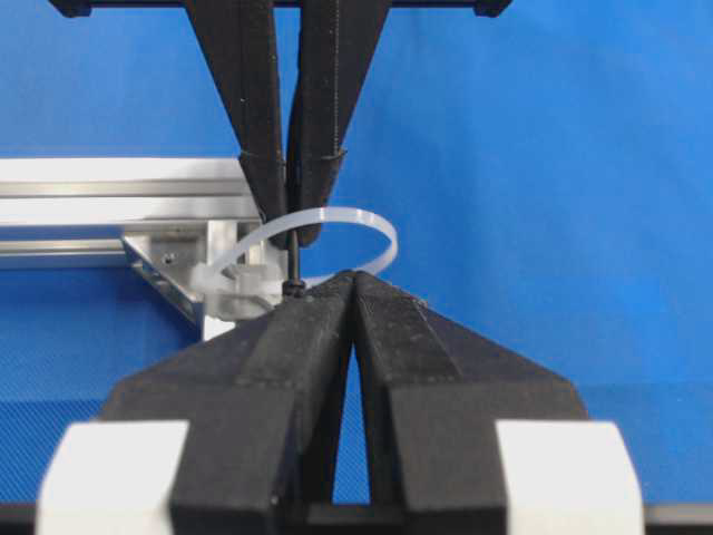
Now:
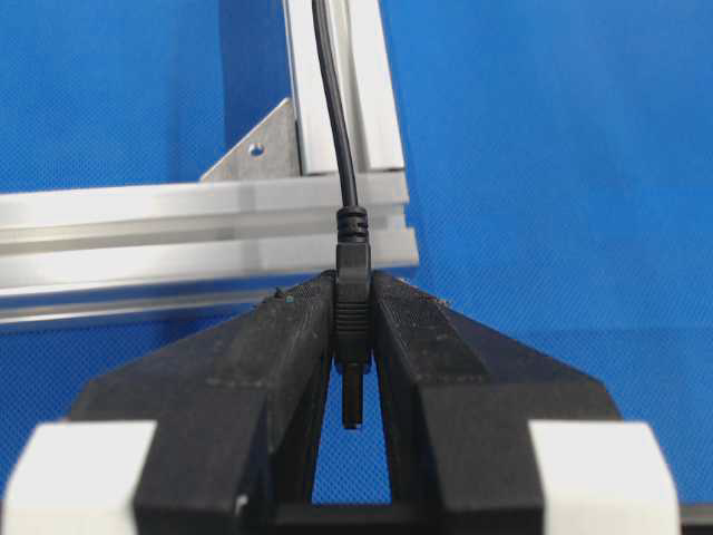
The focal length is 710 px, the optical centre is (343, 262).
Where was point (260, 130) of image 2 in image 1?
out of view
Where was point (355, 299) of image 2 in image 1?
moved
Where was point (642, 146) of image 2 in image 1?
out of view
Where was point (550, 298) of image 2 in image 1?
out of view
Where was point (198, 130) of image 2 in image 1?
out of view
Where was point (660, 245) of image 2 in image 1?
out of view
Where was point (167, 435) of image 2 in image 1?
on the gripper
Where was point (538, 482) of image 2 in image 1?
on the gripper
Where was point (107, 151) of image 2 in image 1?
out of view
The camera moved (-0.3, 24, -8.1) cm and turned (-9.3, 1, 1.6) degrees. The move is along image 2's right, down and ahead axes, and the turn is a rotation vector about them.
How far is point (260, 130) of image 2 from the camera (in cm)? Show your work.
Same point in image 1: out of view, so can't triangulate
Depth ≈ 20.0 cm
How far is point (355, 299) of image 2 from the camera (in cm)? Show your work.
Same point in image 1: it moved, so can't triangulate
Depth ≈ 14.8 cm
